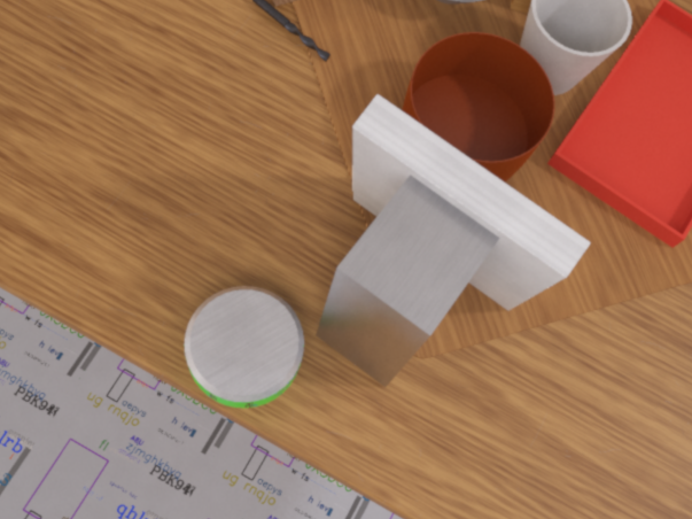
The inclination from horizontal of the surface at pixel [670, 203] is 0°.
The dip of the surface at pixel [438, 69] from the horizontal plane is 86°.
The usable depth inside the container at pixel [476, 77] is 6cm.
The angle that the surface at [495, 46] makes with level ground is 90°.
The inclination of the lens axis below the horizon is 70°.
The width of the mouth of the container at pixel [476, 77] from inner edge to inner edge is 11cm.
